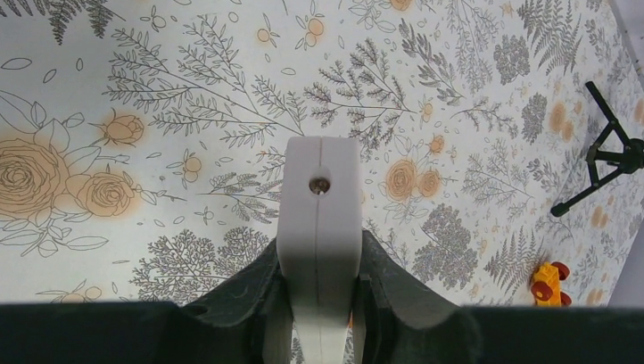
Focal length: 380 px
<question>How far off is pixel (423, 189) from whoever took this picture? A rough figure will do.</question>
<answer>38 cm.</answer>
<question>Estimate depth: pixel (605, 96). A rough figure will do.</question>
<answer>57 cm.</answer>
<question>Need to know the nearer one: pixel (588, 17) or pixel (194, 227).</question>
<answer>Pixel (194, 227).</answer>
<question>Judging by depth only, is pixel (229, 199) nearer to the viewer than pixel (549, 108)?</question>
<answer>Yes.</answer>
